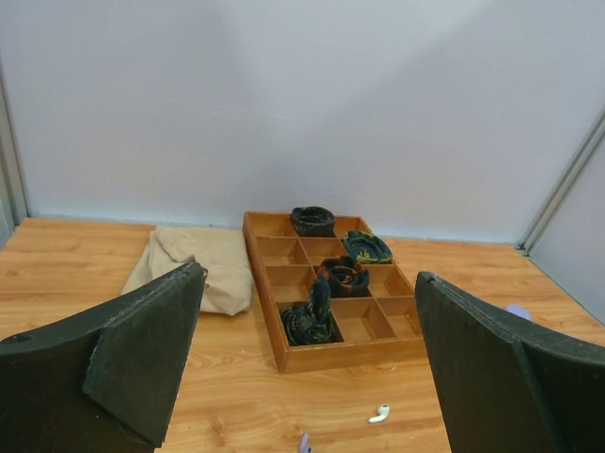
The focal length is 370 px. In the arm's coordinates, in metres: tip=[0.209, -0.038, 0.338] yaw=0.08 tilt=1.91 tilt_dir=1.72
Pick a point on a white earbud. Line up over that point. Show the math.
White earbud: at (383, 411)
Going straight down, the gripper lands: below the image
Gap right in the image ≈ 0.165 m
Gap up in the image ≈ 0.174 m
Image right, in the arm's axes = (cos(yaw), sin(yaw)) = (cos(0.08), sin(0.08)) = (0.997, 0.080)
Image up, in the arm's axes = (-sin(yaw), cos(yaw)) = (-0.080, 0.997)
Move = gap right · image right + gap up · image up = 0.165 · (0.997, 0.080) + 0.174 · (-0.080, 0.997) = (0.151, 0.187) m
Target = tip + move = (0.209, -0.038) + (0.151, 0.187) = (0.360, 0.149) m
Length of the move = √(0.151² + 0.187²) = 0.240 m
Lined up to begin with (within 0.02 m)? 0.240 ≥ 0.02, so no
